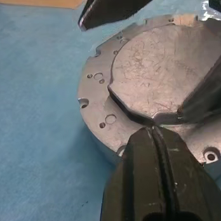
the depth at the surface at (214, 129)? 10.1 cm
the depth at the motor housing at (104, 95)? 12.6 cm
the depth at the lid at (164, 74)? 12.0 cm
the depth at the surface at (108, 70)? 13.5 cm
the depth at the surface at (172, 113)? 10.5 cm
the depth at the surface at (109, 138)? 11.0 cm
